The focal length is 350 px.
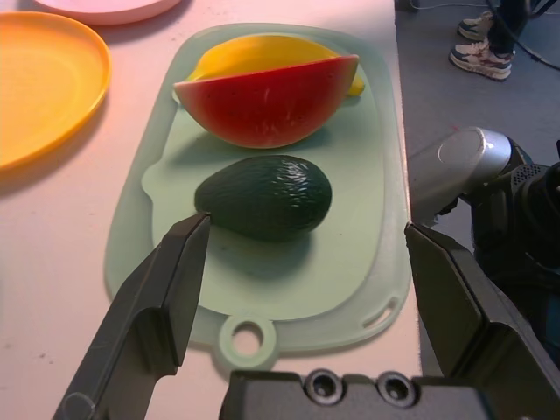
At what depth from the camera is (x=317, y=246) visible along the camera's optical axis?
0.257m

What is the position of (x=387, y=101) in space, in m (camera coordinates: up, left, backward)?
(0.109, -0.105, -0.336)

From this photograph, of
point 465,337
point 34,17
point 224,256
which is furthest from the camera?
point 34,17

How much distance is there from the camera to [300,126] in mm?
282

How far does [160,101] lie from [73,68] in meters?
0.096

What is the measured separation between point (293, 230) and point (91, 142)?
0.205 metres

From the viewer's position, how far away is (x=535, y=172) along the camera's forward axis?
407mm

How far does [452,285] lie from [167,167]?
0.246 meters

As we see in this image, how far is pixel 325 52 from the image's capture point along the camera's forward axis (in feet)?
1.084

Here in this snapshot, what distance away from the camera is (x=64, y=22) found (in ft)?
1.127

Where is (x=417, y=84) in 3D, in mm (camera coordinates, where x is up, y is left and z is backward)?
(661, -713, -1776)

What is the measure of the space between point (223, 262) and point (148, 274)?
0.536ft

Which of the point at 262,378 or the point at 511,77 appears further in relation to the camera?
the point at 511,77

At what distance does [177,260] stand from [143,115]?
0.264 m

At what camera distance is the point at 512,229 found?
0.408m

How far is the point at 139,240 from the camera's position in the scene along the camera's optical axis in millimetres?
258

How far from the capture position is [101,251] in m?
0.253

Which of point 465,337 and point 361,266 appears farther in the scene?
point 361,266

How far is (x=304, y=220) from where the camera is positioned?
0.698 ft

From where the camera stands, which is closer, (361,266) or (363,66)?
(361,266)

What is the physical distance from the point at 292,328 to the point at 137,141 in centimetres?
20.5

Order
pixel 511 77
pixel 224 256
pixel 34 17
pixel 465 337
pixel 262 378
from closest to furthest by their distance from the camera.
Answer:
1. pixel 262 378
2. pixel 465 337
3. pixel 224 256
4. pixel 34 17
5. pixel 511 77

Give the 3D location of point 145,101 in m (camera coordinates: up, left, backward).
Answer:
(0.104, 0.126, -0.324)
